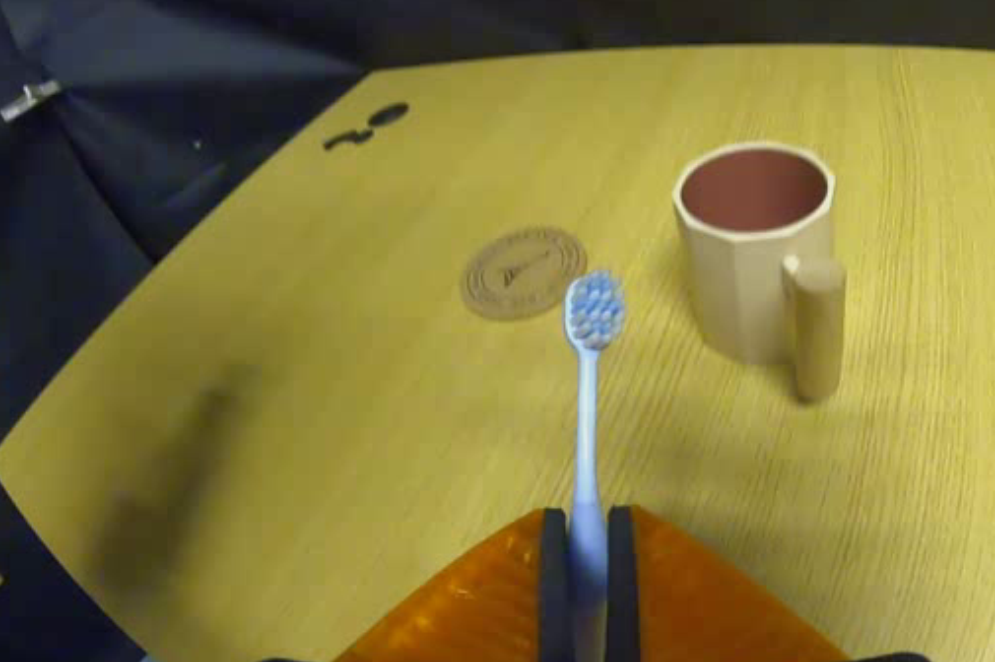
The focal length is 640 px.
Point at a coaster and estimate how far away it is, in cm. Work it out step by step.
Location: (521, 272)
Edge pixels: (461, 294), (586, 253)
Size in the image = √((586 - 461)² + (294 - 253)²) = 132 px
Physical size ≈ 9.1 cm
Distance from the camera = focal length · physical size / size in the image = 640 · 9.1 / 132 = 44.1 cm
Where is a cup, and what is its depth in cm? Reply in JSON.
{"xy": [751, 253], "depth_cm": 26.5}
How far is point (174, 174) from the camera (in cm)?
87.0
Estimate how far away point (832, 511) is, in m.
0.238
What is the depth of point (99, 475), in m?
0.355
